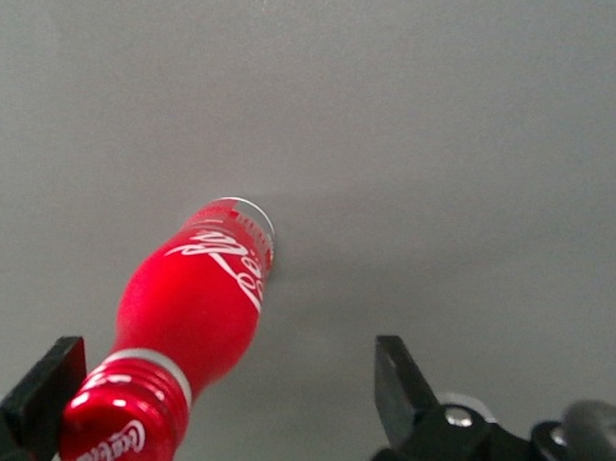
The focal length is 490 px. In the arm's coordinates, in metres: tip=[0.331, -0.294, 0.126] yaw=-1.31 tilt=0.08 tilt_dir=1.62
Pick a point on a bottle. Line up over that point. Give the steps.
Bottle: at (189, 310)
Going straight down, the gripper lands at: (225, 344)
Offset right in the picture ≈ -0.010 m
Offset up in the picture ≈ 0.013 m
Picture right, in the arm's axes = (cos(yaw), sin(yaw)) = (cos(-1.31), sin(-1.31)) = (0.258, -0.966)
Picture up, in the arm's axes = (-sin(yaw), cos(yaw)) = (0.966, 0.258)
Move = offset right × picture right + offset up × picture up = -0.010 × (0.258, -0.966) + 0.013 × (0.966, 0.258) = (0.010, 0.013) m
New position = tip + move = (0.331, -0.294) + (0.010, 0.013) = (0.341, -0.281) m
Length of the move = √(0.010² + 0.013²) = 0.016 m
Already lined up (within 0.02 m)? 0.016 < 0.02, so yes
